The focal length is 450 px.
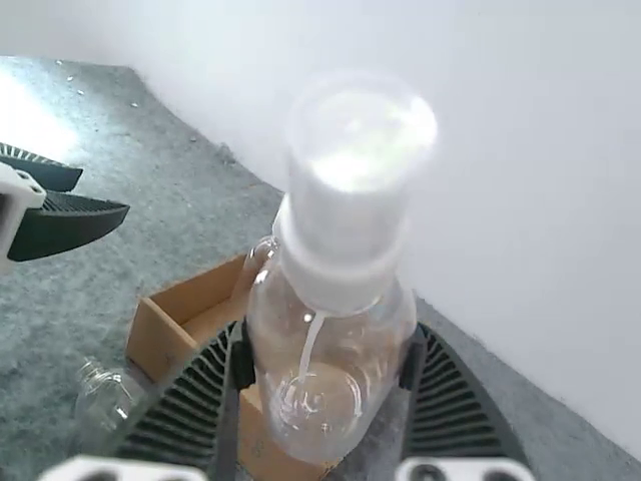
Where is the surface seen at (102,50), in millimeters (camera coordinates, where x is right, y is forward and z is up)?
(-374, 743, 314)

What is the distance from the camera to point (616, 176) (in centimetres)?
41.7

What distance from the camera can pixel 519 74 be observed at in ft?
1.44

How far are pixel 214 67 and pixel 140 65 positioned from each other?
0.512ft

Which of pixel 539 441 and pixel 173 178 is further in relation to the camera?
pixel 173 178

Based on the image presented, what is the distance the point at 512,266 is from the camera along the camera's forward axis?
486 mm

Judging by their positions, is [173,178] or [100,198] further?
[173,178]

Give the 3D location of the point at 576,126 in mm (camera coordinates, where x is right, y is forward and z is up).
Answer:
(230, 425, 108)

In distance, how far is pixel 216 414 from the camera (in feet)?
0.30

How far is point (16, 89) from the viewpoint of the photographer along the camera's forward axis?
1.814ft

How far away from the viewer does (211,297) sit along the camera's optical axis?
37.5 cm

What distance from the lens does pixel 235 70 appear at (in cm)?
61.3

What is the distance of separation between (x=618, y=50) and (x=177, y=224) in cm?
44.1

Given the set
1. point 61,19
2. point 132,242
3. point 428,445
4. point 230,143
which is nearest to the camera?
point 428,445

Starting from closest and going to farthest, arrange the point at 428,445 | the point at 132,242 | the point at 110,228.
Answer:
1. the point at 428,445
2. the point at 110,228
3. the point at 132,242

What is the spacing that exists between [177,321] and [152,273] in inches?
2.67

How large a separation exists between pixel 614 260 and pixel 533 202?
0.298ft

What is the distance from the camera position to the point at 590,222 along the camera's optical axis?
437 millimetres

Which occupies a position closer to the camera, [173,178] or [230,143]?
[173,178]

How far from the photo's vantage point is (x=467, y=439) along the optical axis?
3.30 inches

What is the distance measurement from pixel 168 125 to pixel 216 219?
22.8 cm

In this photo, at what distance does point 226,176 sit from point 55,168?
0.36 metres

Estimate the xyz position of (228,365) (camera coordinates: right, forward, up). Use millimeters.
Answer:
(-24, 105, -29)
